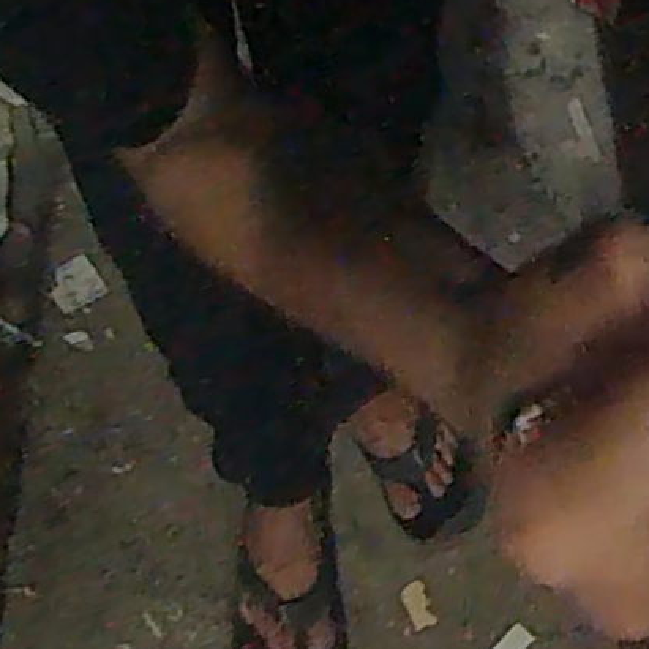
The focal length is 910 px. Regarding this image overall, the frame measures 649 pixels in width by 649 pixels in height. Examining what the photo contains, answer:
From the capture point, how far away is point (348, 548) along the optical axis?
2.903ft

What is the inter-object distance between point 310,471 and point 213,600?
163 millimetres

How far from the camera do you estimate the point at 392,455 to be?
903 mm

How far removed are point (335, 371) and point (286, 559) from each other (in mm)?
193

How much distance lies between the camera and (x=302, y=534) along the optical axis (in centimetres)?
86.4

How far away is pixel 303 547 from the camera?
0.859 meters

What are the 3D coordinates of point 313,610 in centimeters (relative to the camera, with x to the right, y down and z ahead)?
(-0.8, 26.6, 84.8)

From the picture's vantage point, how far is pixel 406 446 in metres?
0.907

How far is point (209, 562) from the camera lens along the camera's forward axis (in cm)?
93.5

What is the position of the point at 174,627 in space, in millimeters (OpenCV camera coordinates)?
(-137, 284, 871)

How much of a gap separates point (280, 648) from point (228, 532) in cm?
16.3

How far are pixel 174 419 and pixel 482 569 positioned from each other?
35.4cm

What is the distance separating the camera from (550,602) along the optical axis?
84.3cm

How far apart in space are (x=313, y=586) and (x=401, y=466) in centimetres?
14.3

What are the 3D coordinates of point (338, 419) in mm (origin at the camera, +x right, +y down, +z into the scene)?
(17, 95, 912)

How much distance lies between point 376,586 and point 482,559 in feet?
0.349

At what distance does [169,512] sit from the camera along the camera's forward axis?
953 millimetres

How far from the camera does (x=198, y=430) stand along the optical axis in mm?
1003
